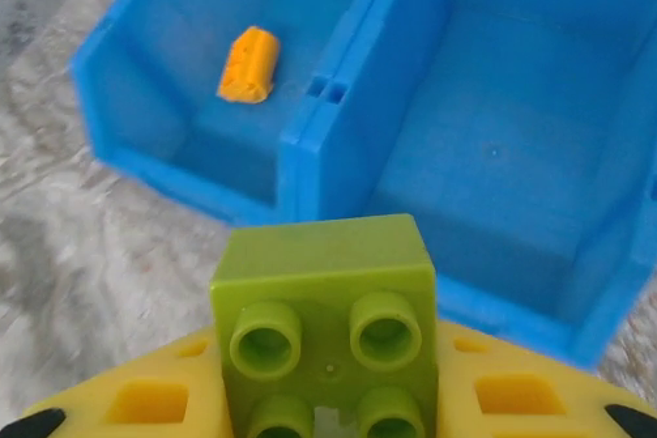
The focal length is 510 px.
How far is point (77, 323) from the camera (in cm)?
34.1
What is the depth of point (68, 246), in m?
0.37
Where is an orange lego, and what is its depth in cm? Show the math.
Location: (250, 63)
Edge pixels: (240, 103), (263, 29)
Size in the image = √((263 − 240)² + (103 − 29)²) = 77 px
Physical size ≈ 5.6 cm
Depth = focal length × physical size ÷ size in the image = 510 × 5.6 ÷ 77 = 37.1 cm
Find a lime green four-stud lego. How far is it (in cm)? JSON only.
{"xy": [328, 334], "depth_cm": 7.3}
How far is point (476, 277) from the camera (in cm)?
30.1
